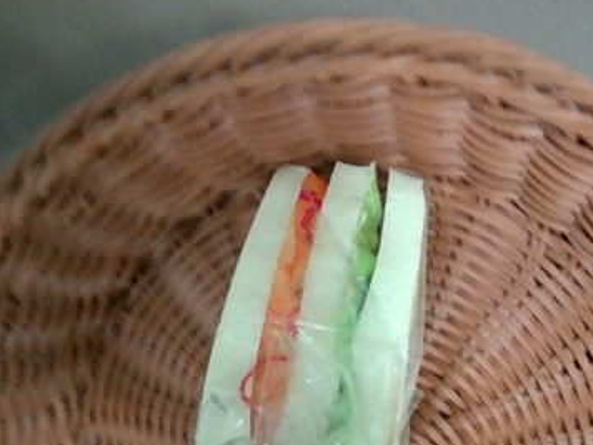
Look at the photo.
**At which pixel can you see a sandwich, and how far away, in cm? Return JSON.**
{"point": [313, 384], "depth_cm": 13.4}

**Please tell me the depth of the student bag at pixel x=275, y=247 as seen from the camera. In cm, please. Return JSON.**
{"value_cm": null}

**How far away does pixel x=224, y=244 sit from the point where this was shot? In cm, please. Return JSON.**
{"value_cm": 22.7}

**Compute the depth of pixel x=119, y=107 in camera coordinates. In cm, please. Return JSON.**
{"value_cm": 19.0}

